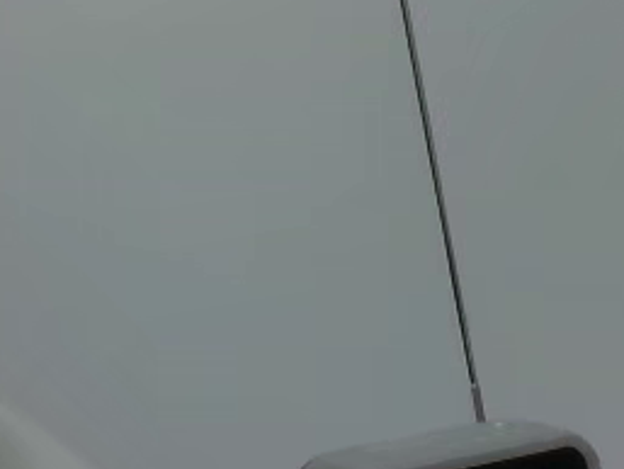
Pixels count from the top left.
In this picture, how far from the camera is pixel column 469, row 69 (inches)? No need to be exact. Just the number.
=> 34
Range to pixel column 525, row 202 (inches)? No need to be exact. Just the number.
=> 34
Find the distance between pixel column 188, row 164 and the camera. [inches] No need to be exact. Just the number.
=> 33
